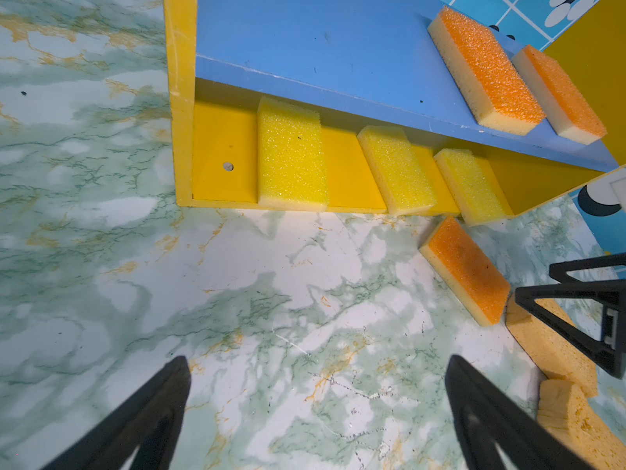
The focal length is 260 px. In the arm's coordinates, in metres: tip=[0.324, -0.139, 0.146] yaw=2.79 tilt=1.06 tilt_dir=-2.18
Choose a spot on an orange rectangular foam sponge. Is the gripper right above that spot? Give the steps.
Orange rectangular foam sponge: at (575, 121)
Spot straight below the gripper: (240, 378)
Error right in the picture ≈ 0.290 m
Error up in the picture ≈ 0.222 m
Picture right, in the arm's axes = (cos(yaw), sin(yaw)) = (cos(2.79), sin(2.79)) = (-0.939, 0.344)
Picture up, in the arm's axes = (-sin(yaw), cos(yaw)) = (-0.344, -0.939)
Move = error right × picture right + error up × picture up = 0.290 × (-0.939, 0.344) + 0.222 × (-0.344, -0.939) = (-0.349, -0.109) m
Target = tip + move = (0.324, -0.139) + (-0.349, -0.109) = (-0.025, -0.248) m
Length of the move = √((-0.349)² + (-0.109)²) = 0.366 m
Lined up (within 0.02 m)? 0.366 ≥ 0.02, so no
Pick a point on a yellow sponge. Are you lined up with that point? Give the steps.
Yellow sponge: at (293, 188)
Spot straight below the gripper: (240, 378)
Error right in the picture ≈ 0.024 m
Error up in the picture ≈ 0.152 m
Picture right, in the arm's axes = (cos(yaw), sin(yaw)) = (cos(2.79), sin(2.79)) = (-0.939, 0.344)
Picture up, in the arm's axes = (-sin(yaw), cos(yaw)) = (-0.344, -0.939)
Move = error right × picture right + error up × picture up = 0.024 × (-0.939, 0.344) + 0.152 × (-0.344, -0.939) = (-0.075, -0.134) m
Target = tip + move = (0.324, -0.139) + (-0.075, -0.134) = (0.249, -0.273) m
Length of the move = √((-0.075)² + (-0.134)²) = 0.154 m
Lined up (within 0.02 m)? 0.154 ≥ 0.02, so no
